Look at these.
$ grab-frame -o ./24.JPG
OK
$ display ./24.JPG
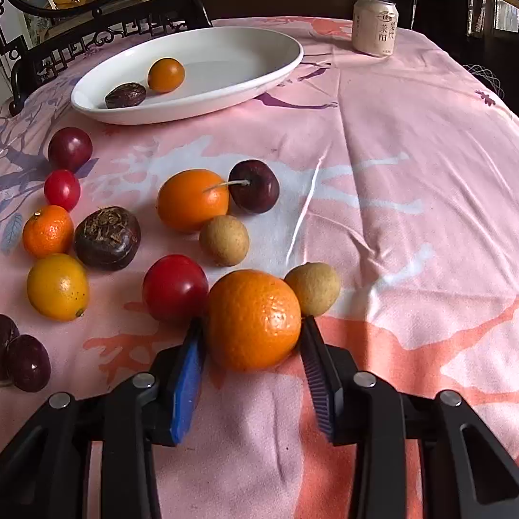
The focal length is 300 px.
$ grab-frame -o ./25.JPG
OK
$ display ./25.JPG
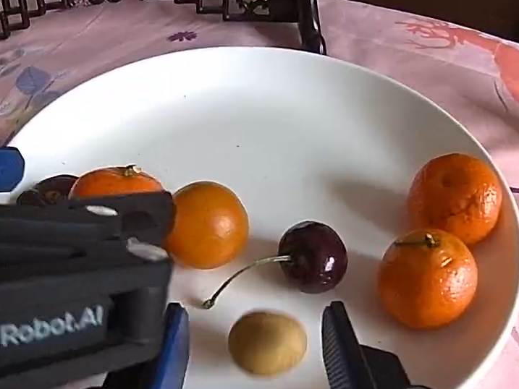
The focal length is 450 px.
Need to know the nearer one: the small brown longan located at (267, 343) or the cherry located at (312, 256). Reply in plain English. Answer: Looking at the small brown longan located at (267, 343) and the cherry located at (312, 256), what sits nearer the lens is the small brown longan.
